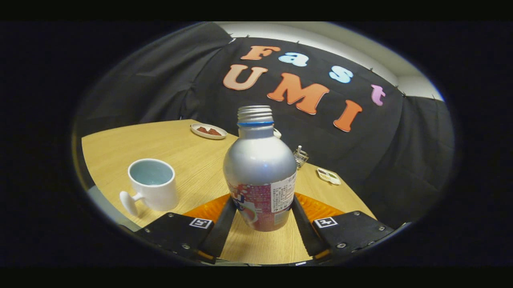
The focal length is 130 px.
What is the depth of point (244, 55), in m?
0.805
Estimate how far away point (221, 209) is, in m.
0.105
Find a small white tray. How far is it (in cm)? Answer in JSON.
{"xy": [329, 176], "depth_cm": 71.1}
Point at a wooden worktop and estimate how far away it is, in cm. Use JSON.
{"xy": [180, 148], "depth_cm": 42.2}
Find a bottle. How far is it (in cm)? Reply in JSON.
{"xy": [260, 172], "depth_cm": 9.5}
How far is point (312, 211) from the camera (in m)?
0.097
